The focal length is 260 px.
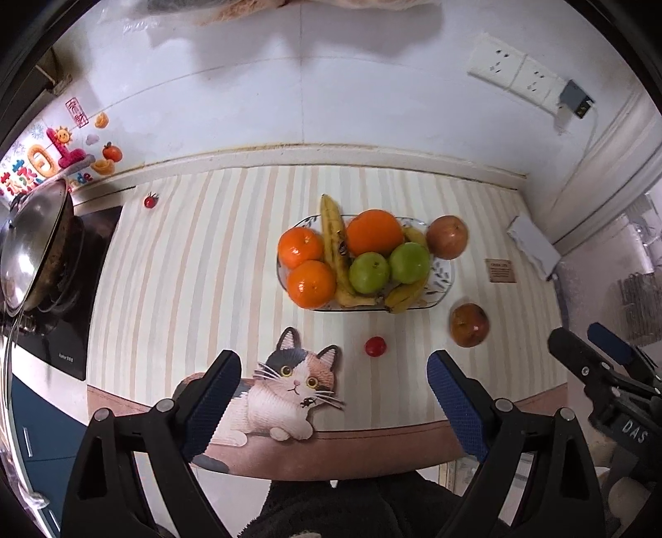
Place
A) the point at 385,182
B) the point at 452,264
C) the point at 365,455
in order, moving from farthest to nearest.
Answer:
the point at 385,182 > the point at 452,264 > the point at 365,455

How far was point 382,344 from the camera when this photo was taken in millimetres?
332

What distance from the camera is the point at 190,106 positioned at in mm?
306

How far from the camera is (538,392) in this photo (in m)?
0.323

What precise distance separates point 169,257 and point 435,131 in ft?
1.767

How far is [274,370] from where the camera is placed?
0.328 metres

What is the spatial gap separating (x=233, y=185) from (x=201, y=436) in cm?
46.5

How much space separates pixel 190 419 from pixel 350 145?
1.593ft

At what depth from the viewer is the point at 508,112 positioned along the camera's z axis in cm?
30.8

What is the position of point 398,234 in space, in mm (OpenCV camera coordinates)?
(90, -64, 336)

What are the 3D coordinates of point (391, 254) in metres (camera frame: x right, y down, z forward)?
(0.079, -0.036, 0.339)

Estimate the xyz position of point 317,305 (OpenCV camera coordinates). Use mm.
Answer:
(-19, 30, 310)

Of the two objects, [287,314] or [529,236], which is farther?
[529,236]

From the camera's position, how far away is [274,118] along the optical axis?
1.208 feet

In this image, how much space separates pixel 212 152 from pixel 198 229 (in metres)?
0.163

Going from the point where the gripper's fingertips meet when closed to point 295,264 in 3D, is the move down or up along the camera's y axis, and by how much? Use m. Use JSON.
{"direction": "up", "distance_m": 0.056}

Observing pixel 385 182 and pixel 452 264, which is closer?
pixel 452 264

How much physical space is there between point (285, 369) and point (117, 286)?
14.25 inches

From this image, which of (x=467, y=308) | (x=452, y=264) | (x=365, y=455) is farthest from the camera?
(x=452, y=264)

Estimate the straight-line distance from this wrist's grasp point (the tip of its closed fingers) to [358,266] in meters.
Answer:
0.191

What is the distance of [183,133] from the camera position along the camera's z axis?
359 mm

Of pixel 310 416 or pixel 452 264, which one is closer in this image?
pixel 310 416

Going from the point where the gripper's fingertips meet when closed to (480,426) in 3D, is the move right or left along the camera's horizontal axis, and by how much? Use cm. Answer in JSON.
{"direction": "right", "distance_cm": 4.7}

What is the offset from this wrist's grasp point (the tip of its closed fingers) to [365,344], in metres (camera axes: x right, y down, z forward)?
(0.045, 0.052, 0.207)

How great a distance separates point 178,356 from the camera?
0.322 m

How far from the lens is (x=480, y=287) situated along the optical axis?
391 millimetres

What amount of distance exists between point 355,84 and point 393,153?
0.166 metres
